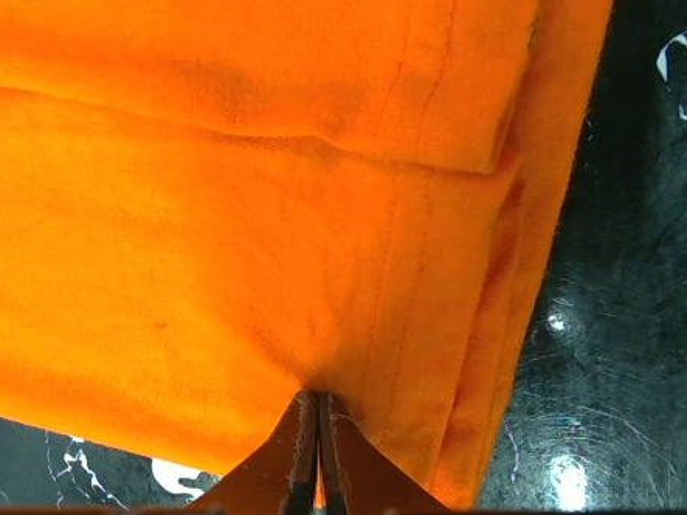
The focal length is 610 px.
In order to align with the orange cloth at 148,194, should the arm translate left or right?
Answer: For the orange cloth at 148,194, it's left.
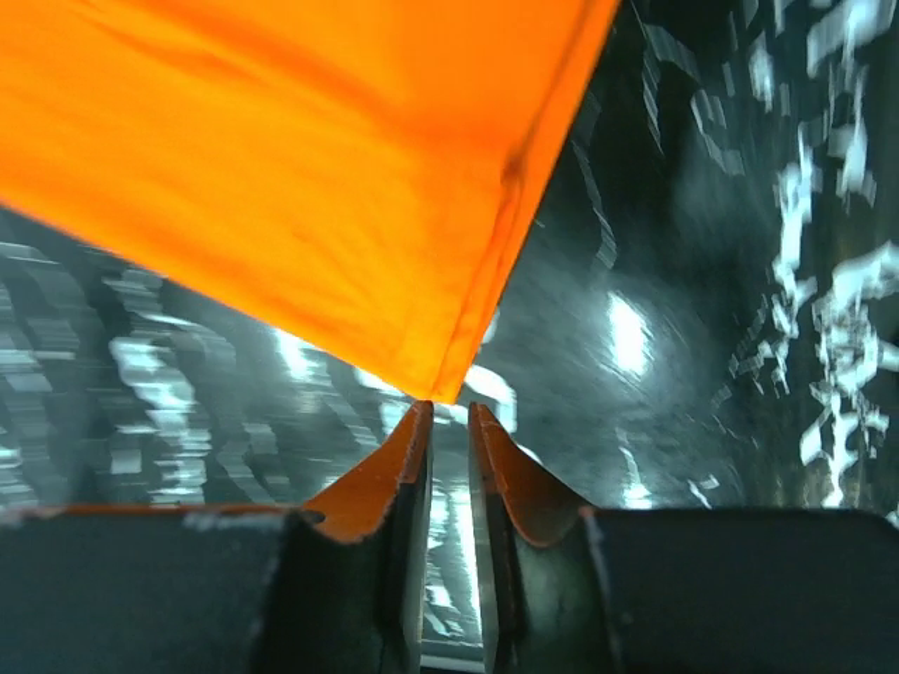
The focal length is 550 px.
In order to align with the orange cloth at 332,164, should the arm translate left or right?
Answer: For the orange cloth at 332,164, it's left.
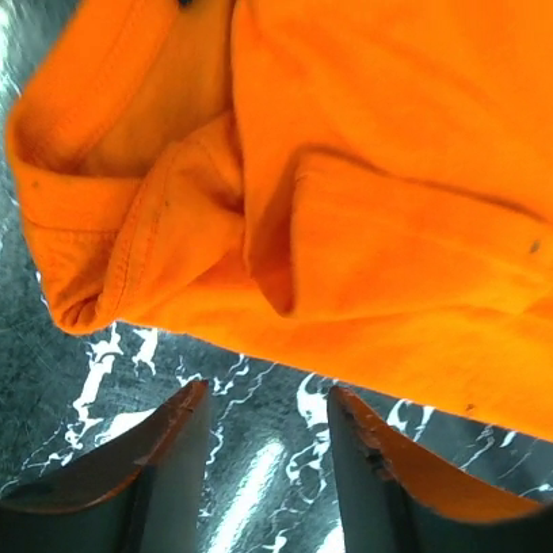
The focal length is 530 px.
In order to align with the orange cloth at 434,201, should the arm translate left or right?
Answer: For the orange cloth at 434,201, it's right.
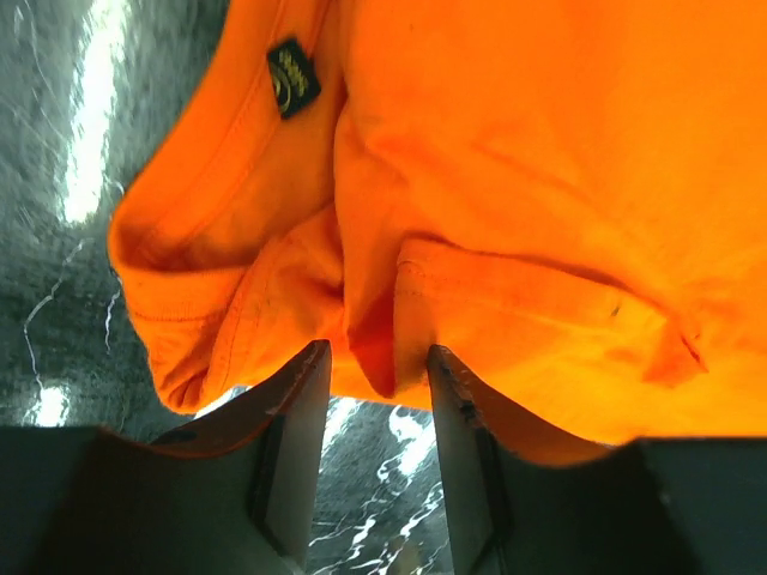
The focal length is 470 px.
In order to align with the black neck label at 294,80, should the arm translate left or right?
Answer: For the black neck label at 294,80, it's left.
